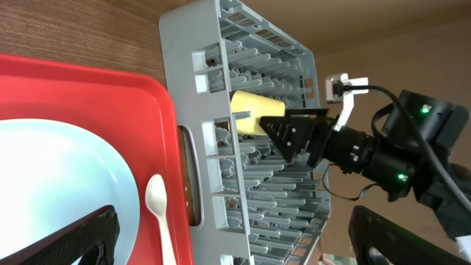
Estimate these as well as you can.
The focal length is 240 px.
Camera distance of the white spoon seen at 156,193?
about 30.2 cm

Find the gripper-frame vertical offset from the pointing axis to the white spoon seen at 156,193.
13.0 cm down

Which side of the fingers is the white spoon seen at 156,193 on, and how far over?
10.1 cm left

